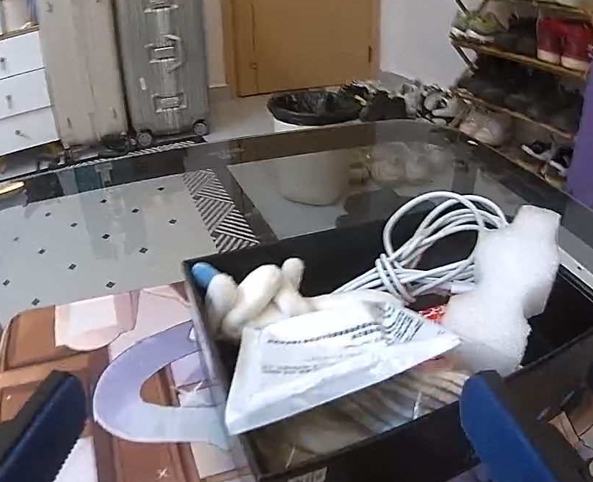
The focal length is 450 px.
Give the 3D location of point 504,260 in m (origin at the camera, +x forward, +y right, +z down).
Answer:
(0.178, 0.089, 0.008)

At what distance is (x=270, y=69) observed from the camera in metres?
2.338

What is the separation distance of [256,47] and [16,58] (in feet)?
4.199

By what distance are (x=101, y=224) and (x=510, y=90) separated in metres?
1.552

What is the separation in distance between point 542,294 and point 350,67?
8.279ft

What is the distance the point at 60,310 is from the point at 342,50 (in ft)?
8.036

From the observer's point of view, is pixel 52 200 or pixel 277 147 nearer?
pixel 52 200

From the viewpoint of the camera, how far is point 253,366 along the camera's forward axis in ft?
0.479

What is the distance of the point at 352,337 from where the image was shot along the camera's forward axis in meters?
0.149

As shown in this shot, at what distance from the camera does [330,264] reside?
0.738ft

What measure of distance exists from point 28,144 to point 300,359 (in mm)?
1788

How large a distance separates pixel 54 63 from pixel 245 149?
4.306 feet

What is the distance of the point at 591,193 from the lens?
1.210m

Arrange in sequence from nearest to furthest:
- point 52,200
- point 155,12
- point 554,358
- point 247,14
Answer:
point 554,358
point 52,200
point 155,12
point 247,14

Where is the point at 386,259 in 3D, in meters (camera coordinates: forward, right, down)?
(0.221, 0.045, 0.009)

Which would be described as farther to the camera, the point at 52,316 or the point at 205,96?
the point at 205,96

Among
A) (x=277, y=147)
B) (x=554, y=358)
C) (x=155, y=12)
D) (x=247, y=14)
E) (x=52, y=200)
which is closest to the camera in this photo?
(x=554, y=358)

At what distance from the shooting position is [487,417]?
0.091m

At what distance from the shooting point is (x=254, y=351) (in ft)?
0.504

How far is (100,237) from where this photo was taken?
0.360 metres

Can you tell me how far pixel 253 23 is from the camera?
7.095 feet

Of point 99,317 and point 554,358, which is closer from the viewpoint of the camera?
point 554,358

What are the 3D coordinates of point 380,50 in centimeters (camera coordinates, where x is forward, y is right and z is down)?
(246.5, 50.4, -112.9)
